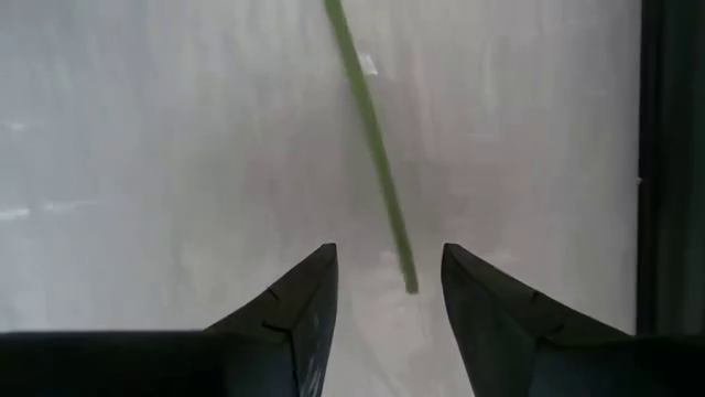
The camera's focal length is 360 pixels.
What distance is the spot at pixel [57, 196] from the camera at?
Answer:
120 mm
What distance is the spot at pixel [131, 60] from the camera at?
Answer:
112 mm
What distance is the spot at pixel [83, 182] from the camera at?
Answer:
120 mm
What distance is the spot at pixel [642, 72] from the camera at?
Answer:
122 mm
What distance is the spot at pixel [675, 92] from the camera at?
Answer:
121 mm
What distance is the spot at pixel [36, 139] from the camera at?
Answer:
116 mm
How long would a straight line from the spot at pixel [675, 92] to the spot at pixel [611, 190] be?
Answer:
38 mm
